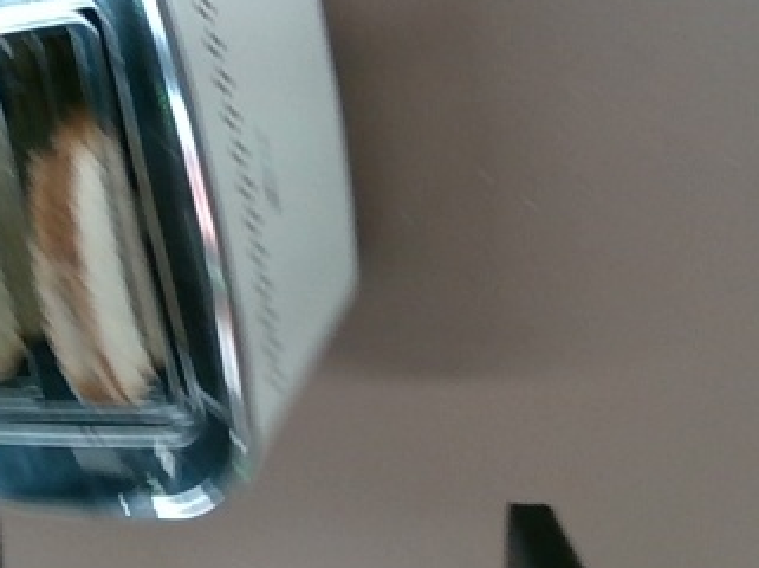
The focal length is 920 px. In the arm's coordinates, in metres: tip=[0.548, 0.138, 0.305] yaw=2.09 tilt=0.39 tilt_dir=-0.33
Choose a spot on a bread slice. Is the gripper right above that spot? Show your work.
Bread slice: at (105, 332)
Spot straight below the gripper: (483, 103)
Offset right in the picture ~ -0.100 m
Offset up in the picture ~ -0.035 m
Picture right, in the arm's axes = (cos(yaw), sin(yaw)) = (cos(2.09), sin(2.09)) = (-0.496, 0.868)
Picture up, in the arm's axes = (-sin(yaw), cos(yaw)) = (-0.868, -0.496)
Move = offset right * picture right + offset up * picture up = -0.100 * (-0.496, 0.868) + (-0.035) * (-0.868, -0.496) = (0.080, -0.069) m
Goal = tip + move = (0.548, 0.138) + (0.080, -0.069) = (0.628, 0.069) m
Distance to move = sqrt(0.080**2 + (-0.069)**2) = 0.106 m
Lined up (within 0.02 m)? 0.106 >= 0.02, so no
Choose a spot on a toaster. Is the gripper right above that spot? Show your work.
Toaster: at (131, 1)
Spot straight below the gripper: (483, 103)
Offset right in the picture ~ -0.090 m
Offset up in the picture ~ 0.074 m
Picture right, in the arm's axes = (cos(yaw), sin(yaw)) = (cos(2.09), sin(2.09)) = (-0.496, 0.868)
Picture up, in the arm's axes = (-sin(yaw), cos(yaw)) = (-0.868, -0.496)
Move = offset right * picture right + offset up * picture up = -0.090 * (-0.496, 0.868) + 0.074 * (-0.868, -0.496) = (-0.020, -0.115) m
Goal = tip + move = (0.548, 0.138) + (-0.020, -0.115) = (0.528, 0.023) m
Distance to move = sqrt((-0.020)**2 + (-0.115)**2) = 0.117 m
Lined up (within 0.02 m)? 0.117 >= 0.02, so no
